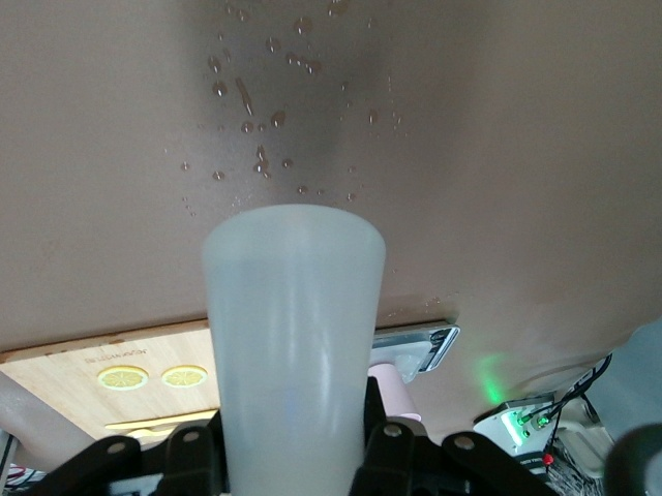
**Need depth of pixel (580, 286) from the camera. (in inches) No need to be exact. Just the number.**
25

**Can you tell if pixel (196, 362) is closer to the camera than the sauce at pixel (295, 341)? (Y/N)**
N

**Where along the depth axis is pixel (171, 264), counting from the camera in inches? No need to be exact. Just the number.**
16

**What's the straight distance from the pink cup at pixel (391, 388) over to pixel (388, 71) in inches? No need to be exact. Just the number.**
17

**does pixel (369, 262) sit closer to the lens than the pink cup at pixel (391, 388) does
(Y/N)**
Y

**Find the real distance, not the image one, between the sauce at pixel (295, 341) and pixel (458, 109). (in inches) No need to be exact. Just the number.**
12

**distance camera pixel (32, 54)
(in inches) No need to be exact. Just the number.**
10

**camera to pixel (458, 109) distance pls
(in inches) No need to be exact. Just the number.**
13

